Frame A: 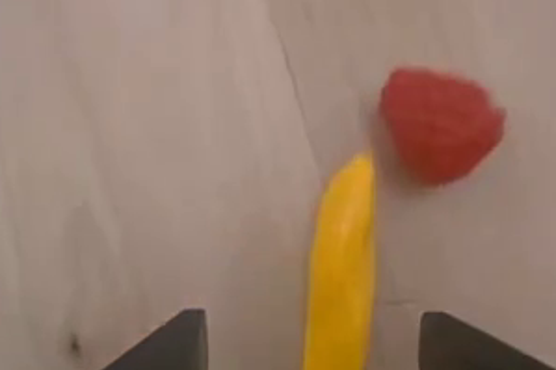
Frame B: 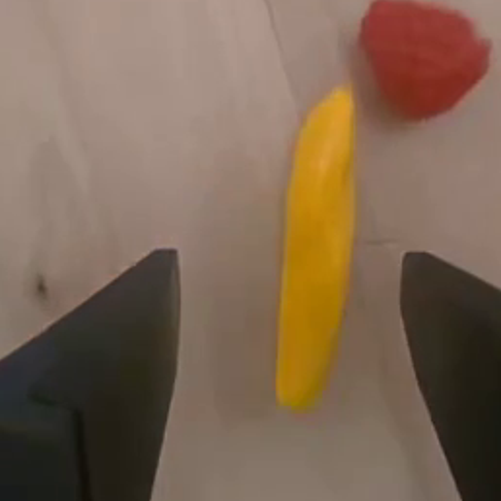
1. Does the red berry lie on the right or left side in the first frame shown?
right
